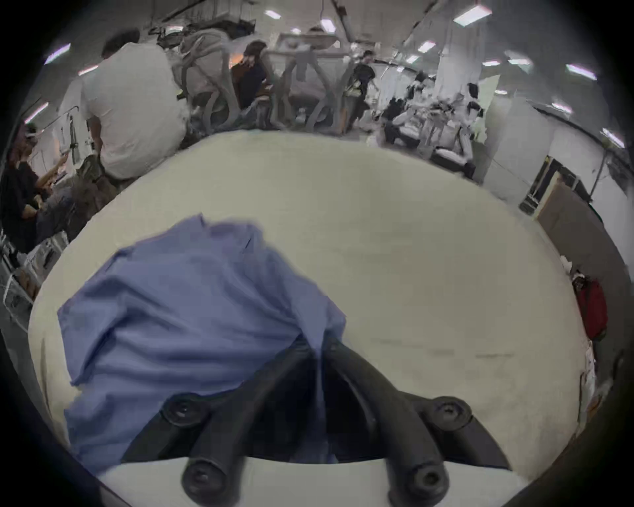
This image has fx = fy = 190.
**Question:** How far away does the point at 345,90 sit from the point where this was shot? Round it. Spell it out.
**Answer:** eighty-one centimetres

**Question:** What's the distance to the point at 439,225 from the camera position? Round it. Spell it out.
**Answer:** thirty-four centimetres

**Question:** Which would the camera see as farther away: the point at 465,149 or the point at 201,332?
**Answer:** the point at 465,149

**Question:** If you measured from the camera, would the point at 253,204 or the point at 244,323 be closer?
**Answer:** the point at 244,323

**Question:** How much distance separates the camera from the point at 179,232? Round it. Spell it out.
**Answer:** twenty-four centimetres

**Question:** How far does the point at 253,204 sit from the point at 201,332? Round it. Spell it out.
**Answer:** twenty-four centimetres

